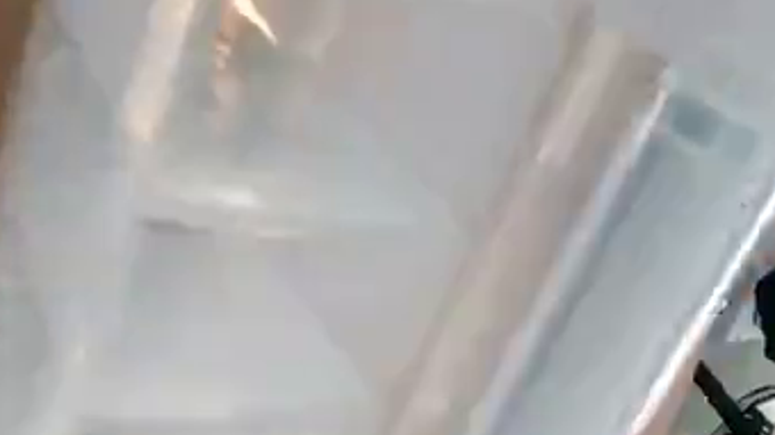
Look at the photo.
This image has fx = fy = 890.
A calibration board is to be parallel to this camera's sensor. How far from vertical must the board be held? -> Approximately 44 degrees
